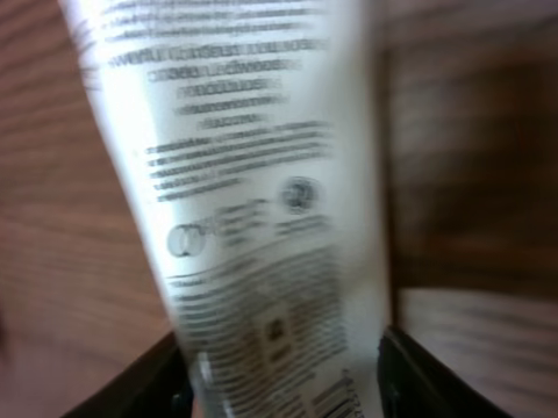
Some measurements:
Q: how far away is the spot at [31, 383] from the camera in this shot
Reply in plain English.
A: The spot at [31, 383] is at a depth of 22.1 cm.
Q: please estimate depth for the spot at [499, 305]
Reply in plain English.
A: The scene depth at the spot at [499, 305] is 9.9 cm.
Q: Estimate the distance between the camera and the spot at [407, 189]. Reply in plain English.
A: The distance from the camera to the spot at [407, 189] is 10.0 cm.
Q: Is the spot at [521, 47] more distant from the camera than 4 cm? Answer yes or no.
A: Yes
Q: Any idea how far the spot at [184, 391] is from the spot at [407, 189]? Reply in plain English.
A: The 3D distance between the spot at [184, 391] and the spot at [407, 189] comes to 7.3 cm.
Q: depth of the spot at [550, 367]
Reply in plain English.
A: In this image, the depth of the spot at [550, 367] is roughly 9.9 cm.
